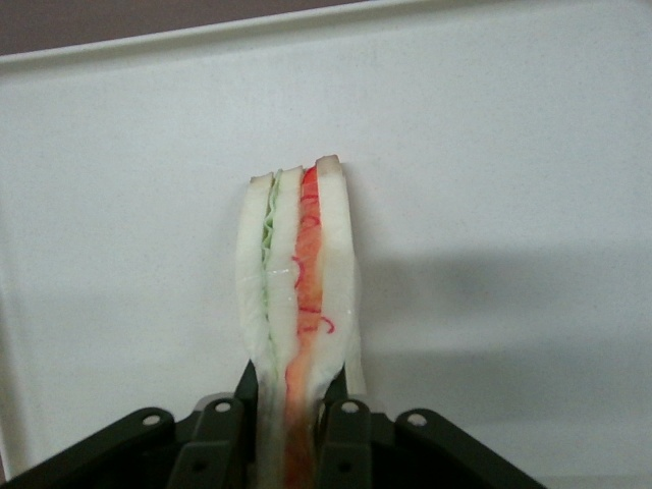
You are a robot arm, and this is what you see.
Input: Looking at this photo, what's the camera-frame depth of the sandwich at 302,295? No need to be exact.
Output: About 145 mm
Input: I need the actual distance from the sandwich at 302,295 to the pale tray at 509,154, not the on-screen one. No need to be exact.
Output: About 127 mm
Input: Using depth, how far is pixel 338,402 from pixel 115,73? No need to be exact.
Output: About 200 mm
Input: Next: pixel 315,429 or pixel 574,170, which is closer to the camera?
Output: Pixel 315,429
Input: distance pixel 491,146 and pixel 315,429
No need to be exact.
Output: About 154 mm
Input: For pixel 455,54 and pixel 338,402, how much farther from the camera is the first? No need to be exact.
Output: About 71 mm
